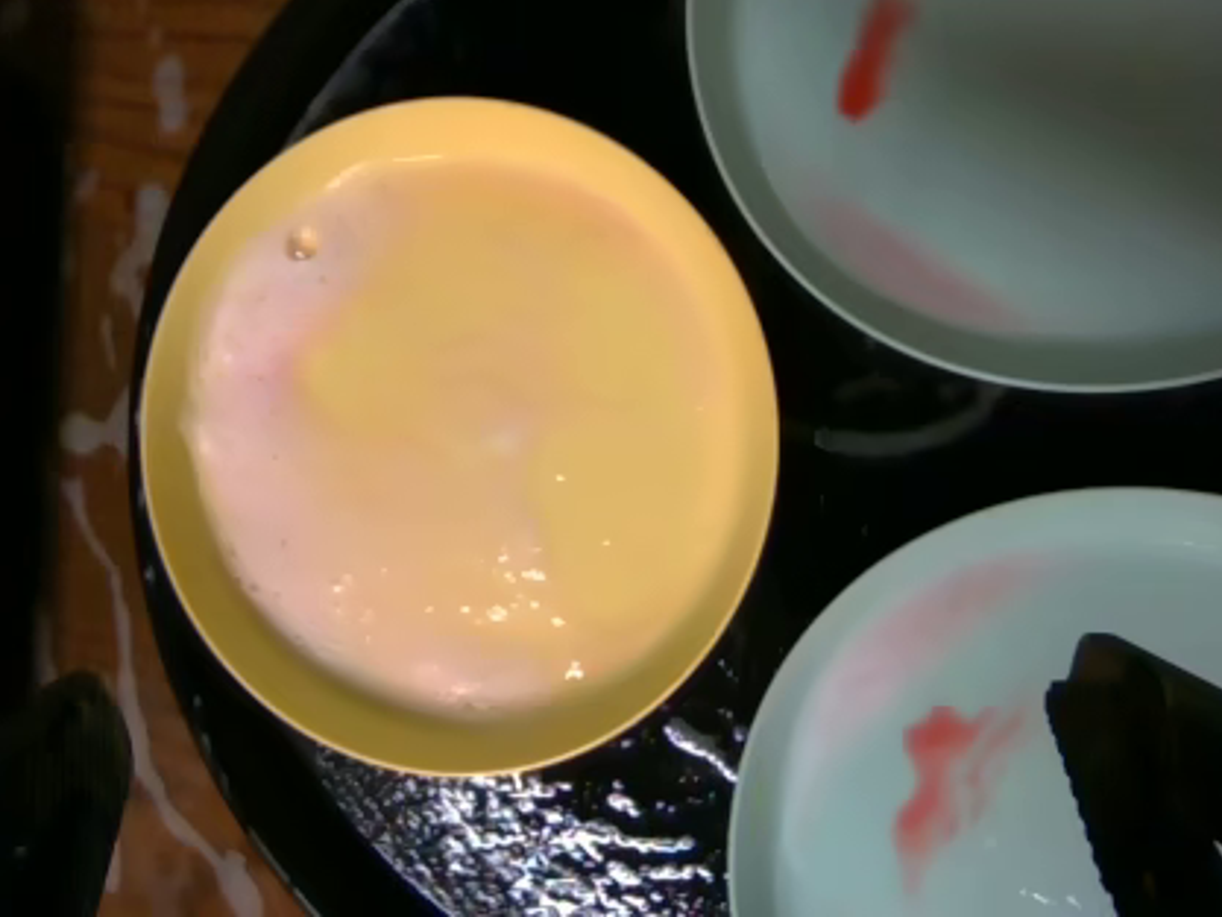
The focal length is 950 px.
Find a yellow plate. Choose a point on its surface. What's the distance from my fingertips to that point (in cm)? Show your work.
Where the fingertips would meet: pixel (563, 734), depth ≈ 9.5 cm
Yellow plate: pixel (473, 435), depth ≈ 27.3 cm
Ahead = object depth − fingertip depth = 27.3 − 9.5 = 17.8 cm
Right of the fingertips ≈ -2.6 cm
Down from the fingertips ≈ -2.1 cm
Distance = √(ahead² + right² + down²) = √(17.8² + (-2.6)² + (-2.1)²) = 18.1 cm
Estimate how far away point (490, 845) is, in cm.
26.9
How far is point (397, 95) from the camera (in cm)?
28.2
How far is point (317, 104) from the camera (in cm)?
28.7
